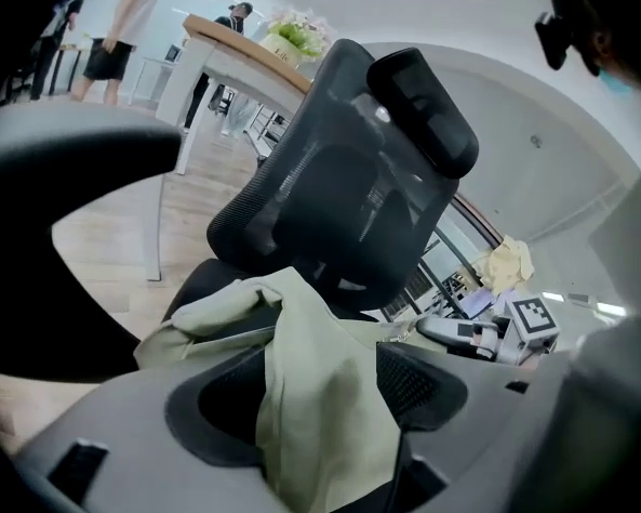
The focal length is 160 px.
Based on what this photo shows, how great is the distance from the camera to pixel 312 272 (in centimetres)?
34.3

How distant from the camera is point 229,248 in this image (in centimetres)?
27.3

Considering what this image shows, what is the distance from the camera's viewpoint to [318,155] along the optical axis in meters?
0.25

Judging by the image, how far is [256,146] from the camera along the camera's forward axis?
101.35 inches

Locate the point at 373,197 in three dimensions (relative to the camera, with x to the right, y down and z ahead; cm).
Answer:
(10.9, -12.3, 31.8)

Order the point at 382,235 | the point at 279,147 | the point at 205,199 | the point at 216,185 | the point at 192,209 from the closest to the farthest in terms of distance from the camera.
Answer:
the point at 279,147
the point at 382,235
the point at 192,209
the point at 205,199
the point at 216,185

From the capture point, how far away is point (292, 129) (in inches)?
8.69

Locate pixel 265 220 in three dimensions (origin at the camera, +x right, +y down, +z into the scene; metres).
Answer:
(-0.090, -0.060, 0.258)

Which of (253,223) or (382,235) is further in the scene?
(382,235)

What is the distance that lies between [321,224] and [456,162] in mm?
400

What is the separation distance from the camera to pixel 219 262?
0.29m

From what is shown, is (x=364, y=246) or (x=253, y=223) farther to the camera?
(x=364, y=246)

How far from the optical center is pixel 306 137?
0.767 ft

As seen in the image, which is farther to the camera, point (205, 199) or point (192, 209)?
point (205, 199)

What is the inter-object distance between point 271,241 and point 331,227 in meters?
0.11

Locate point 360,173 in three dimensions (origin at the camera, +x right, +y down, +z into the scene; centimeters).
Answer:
(7.6, -16.0, 29.2)

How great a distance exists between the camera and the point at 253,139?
2913mm

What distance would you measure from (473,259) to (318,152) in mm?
866

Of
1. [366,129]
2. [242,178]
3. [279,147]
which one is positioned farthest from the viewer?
[242,178]

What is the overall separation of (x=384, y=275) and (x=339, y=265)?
0.13 meters

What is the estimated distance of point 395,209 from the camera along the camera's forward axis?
13.67 inches

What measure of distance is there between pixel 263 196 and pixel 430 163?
1.396 ft
